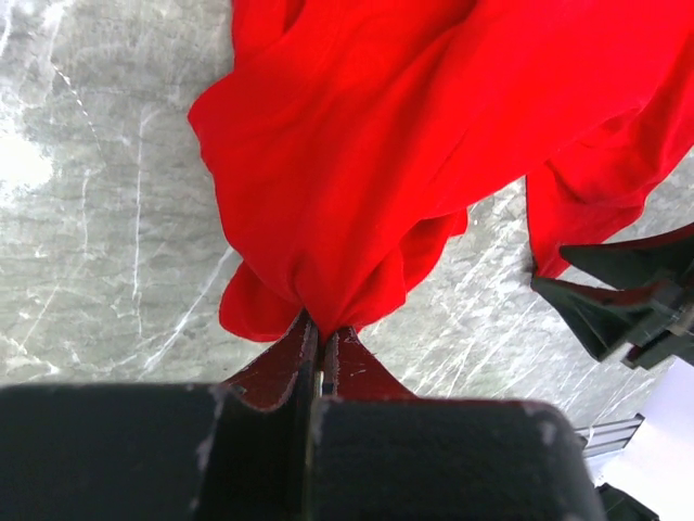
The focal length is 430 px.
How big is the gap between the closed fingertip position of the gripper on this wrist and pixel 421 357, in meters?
0.239

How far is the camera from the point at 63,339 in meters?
0.221

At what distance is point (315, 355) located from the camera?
3.80 inches

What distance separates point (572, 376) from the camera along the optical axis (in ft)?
1.734

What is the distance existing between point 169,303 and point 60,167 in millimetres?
88

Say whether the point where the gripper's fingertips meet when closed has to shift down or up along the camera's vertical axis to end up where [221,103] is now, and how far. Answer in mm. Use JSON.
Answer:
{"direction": "up", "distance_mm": 90}

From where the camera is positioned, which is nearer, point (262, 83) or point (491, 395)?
point (262, 83)

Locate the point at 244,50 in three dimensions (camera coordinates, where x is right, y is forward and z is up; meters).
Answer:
(-0.046, 0.190, 0.096)

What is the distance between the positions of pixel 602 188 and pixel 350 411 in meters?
0.389

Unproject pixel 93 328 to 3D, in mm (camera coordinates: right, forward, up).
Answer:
(-135, 226, -35)

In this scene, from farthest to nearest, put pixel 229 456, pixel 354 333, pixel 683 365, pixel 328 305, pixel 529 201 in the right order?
pixel 683 365 → pixel 529 201 → pixel 328 305 → pixel 354 333 → pixel 229 456

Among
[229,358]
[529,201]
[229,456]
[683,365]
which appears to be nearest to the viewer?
[229,456]

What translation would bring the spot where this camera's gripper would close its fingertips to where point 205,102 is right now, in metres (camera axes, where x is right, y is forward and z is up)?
(-0.058, 0.042, 0.091)

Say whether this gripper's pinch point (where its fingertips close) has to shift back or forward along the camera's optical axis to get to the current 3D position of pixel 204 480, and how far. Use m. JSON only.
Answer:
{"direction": "back", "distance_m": 0.115}

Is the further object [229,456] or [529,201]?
[529,201]

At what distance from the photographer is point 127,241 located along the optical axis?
0.699 ft

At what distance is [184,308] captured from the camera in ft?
0.804

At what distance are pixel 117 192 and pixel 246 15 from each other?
10.1 centimetres

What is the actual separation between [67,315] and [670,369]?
0.855m

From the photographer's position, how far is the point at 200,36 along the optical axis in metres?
0.187

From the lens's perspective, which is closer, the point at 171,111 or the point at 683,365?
the point at 171,111

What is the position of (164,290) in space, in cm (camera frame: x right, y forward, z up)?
(-10.0, 23.4, -1.5)

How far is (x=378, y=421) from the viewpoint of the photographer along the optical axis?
3.2 centimetres

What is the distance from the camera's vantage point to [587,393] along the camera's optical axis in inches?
22.78

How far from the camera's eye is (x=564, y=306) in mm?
335

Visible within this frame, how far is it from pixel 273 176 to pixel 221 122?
34mm

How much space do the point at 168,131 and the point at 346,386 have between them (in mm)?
169
